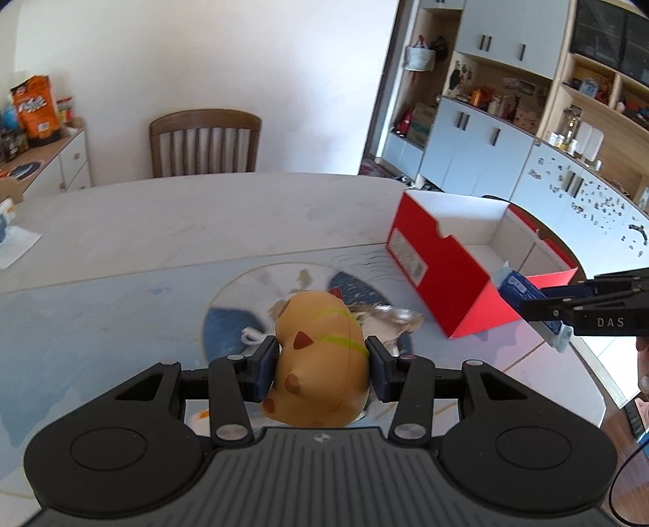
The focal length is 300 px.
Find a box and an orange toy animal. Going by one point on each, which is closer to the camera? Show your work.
Box: pixel (449, 242), depth ≈ 36.3 cm
Orange toy animal: pixel (321, 386), depth ≈ 10.7 cm
Comparison: 10.7 < 36.3
Closer to the camera: orange toy animal
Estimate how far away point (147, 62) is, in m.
0.795
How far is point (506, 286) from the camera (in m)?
0.232
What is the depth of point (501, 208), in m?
0.534
